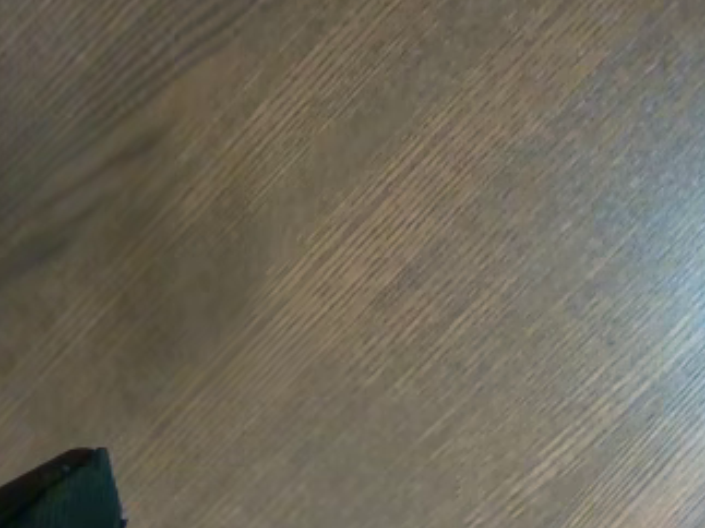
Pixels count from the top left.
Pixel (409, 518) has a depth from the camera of 0.265m.
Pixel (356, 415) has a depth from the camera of 0.266m.
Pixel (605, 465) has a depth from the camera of 0.251m.
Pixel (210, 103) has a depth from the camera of 0.267m.
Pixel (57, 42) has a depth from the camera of 0.276m.
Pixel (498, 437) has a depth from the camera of 0.257m.
